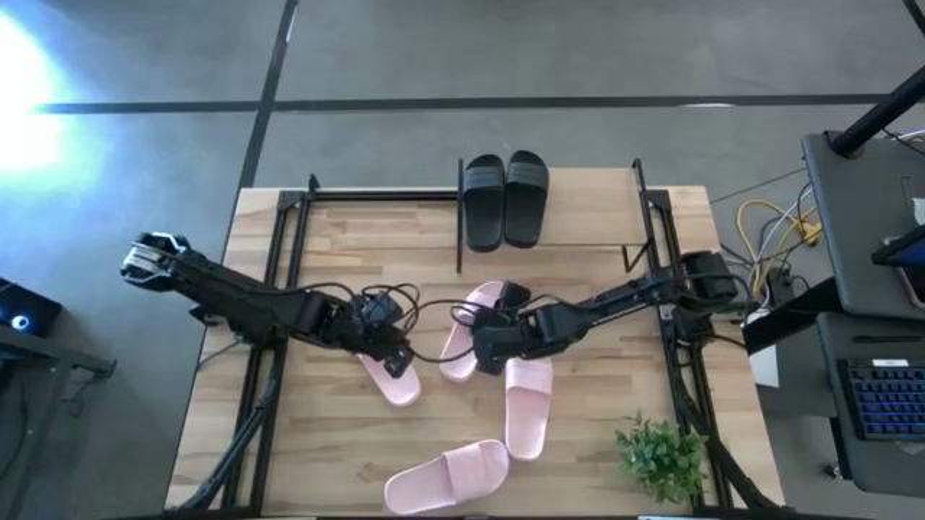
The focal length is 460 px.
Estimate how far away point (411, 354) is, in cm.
80.5
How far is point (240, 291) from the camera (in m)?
0.690
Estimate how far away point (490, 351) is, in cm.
77.1
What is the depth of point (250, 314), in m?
0.897
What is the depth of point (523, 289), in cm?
92.1
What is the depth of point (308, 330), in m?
0.705
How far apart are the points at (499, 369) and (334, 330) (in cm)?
34.5
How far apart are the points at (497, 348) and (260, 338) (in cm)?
48.1
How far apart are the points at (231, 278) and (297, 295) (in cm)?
9.7
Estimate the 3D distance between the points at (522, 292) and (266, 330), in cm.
51.8
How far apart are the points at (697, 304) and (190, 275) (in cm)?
74.1
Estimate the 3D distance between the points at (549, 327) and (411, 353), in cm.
24.4
